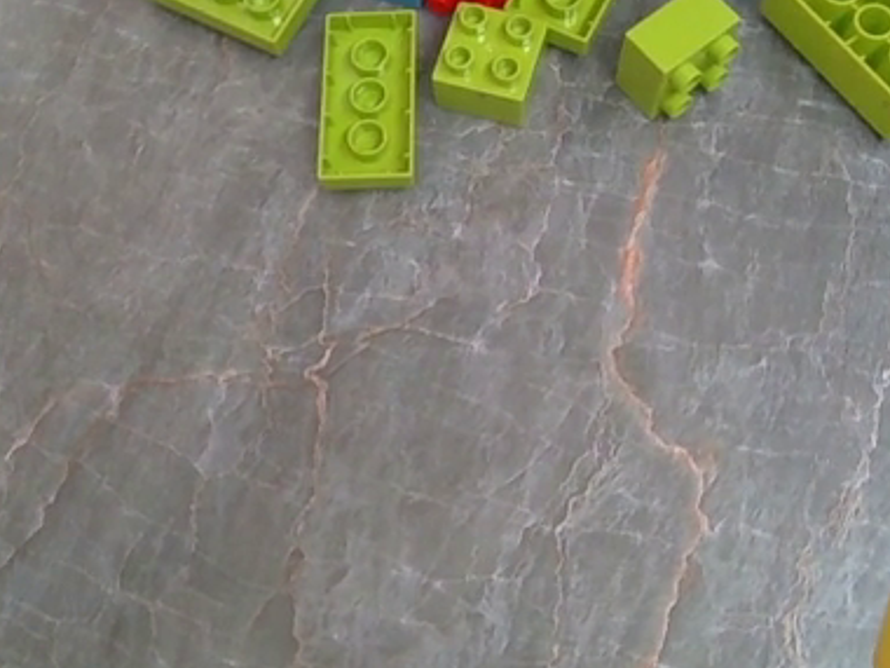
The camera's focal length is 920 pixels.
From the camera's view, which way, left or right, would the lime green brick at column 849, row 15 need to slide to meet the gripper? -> left
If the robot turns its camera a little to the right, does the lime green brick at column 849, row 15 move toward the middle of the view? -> yes
